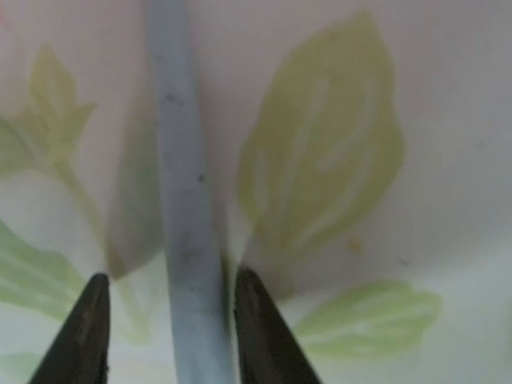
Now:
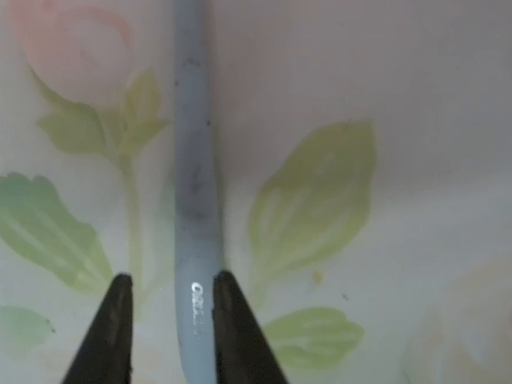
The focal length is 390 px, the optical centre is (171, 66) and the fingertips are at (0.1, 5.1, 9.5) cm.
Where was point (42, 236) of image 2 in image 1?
[12, 276]
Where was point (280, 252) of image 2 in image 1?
[295, 227]
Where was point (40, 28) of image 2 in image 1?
out of view
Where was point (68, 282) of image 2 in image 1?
[58, 316]
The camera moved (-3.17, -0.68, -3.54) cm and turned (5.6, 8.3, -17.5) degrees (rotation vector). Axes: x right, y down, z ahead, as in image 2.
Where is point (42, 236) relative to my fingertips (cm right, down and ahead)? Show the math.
In image 1: (12, 276)
Lens distortion: small
Without the rotation = (12, 276) rotated by (-5.6, -8.3, 17.5) degrees = (-142, 272)
Disparity in x = -142 - 42 = -184 px
Pixels from centre = -142 - 171 = -313 px
Depth = (focal length · move right - pixels from centre · move ahead) / disparity = (390 · (-3.17) - (-313) · (-3.54)) / (-184) = (-1236.3 - 1108.02) / (-184) = -2344.32 / (-184) = 12.7 cm
Right of the camera ≈ -4.2 cm
Down from the camera ≈ 5.2 cm
From the fingertips = (right, down, depth) - fingertips = (-4.2, 5.2, 12.7) - (0.1, 5.1, 9.5) = (-4.3, 0.1, 3.2) cm
Would closing now pinch that exact spot? no
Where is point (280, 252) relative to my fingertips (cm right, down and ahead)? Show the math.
In image 1: (295, 227)
Lens distortion: small
Without the rotation = (295, 227) rotated by (-5.6, -8.3, 17.5) degrees = (180, 291)
Disparity in x = 180 - 280 = -100 px
Pixels from centre = 180 - 171 = 9 px
Depth = (focal length · move right - pixels from centre · move ahead) / disparity = (390 · (-3.17) - 9 · (-3.54)) / (-100) = (-1236.3 - (-31.86)) / (-100) = -1204.44 / (-100) = 12.0 cm
Right of the camera ≈ 3.4 cm
Down from the camera ≈ 5.4 cm
From the fingertips = (right, down, depth) - fingertips = (3.4, 5.4, 12.0) - (0.1, 5.1, 9.5) = (3.3, 0.3, 2.5) cm
Would closing now pinch that exact spot? no
